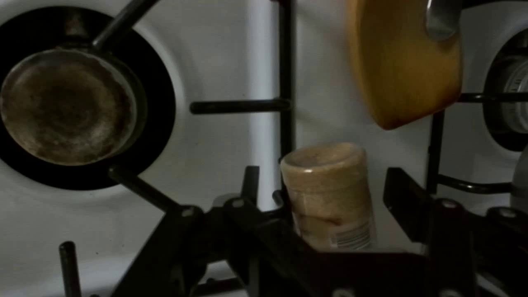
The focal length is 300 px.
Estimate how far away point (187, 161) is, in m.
0.189
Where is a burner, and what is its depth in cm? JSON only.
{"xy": [68, 107], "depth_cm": 15.5}
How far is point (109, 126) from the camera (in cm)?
16.1
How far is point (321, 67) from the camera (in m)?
0.175
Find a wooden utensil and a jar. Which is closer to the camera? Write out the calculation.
Wooden utensil: at (406, 69), depth ≈ 17.6 cm
Jar: at (329, 202), depth ≈ 14.4 cm
Compare the depths: 14.4 < 17.6
Closer: jar
